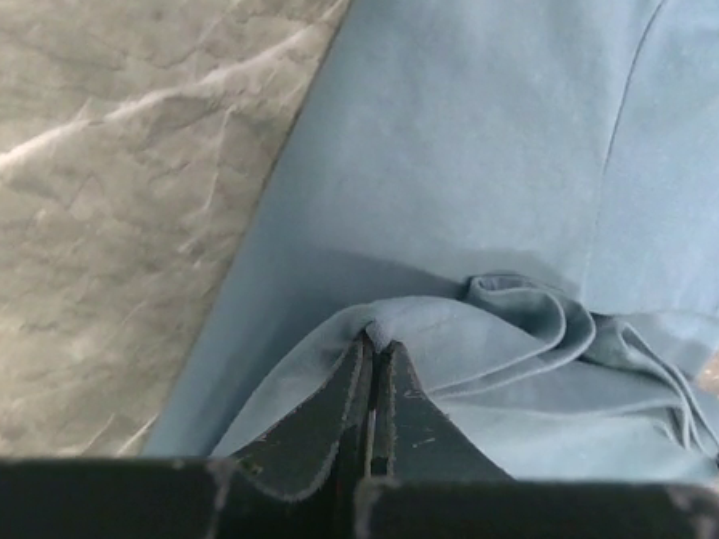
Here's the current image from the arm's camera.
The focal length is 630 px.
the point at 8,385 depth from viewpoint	170 millimeters.
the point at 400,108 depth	176 millimeters.
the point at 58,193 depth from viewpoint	154 millimeters.
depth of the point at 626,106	206 millimeters.
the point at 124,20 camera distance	143 millimeters.
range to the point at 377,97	173 millimeters.
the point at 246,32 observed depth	155 millimeters.
